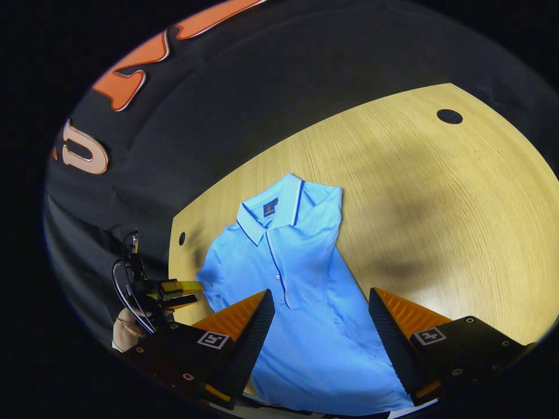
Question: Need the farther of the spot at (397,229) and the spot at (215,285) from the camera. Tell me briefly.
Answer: My answer is the spot at (215,285).

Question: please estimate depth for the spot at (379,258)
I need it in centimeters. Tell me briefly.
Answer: 21.0 cm, roughly.

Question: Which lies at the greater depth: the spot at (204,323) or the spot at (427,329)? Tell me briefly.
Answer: The spot at (204,323), by depth.

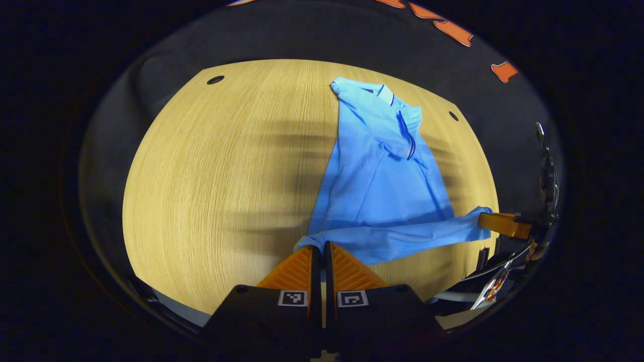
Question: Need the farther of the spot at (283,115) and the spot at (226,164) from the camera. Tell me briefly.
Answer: My answer is the spot at (283,115).

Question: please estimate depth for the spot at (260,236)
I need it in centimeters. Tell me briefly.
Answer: 20.7 cm, roughly.

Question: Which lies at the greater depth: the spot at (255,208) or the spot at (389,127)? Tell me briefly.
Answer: The spot at (389,127), by depth.

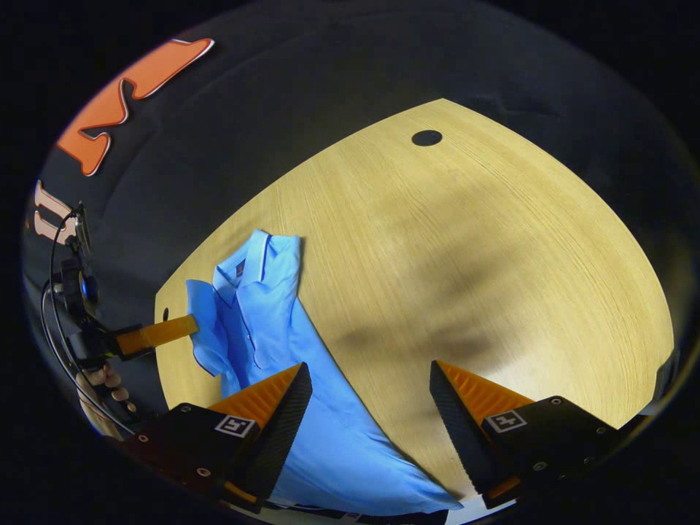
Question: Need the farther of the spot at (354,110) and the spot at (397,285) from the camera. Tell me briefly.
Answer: My answer is the spot at (354,110).

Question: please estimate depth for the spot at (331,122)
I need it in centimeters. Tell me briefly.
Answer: 39.2 cm, roughly.

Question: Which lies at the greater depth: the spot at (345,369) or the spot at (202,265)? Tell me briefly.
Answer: The spot at (202,265), by depth.

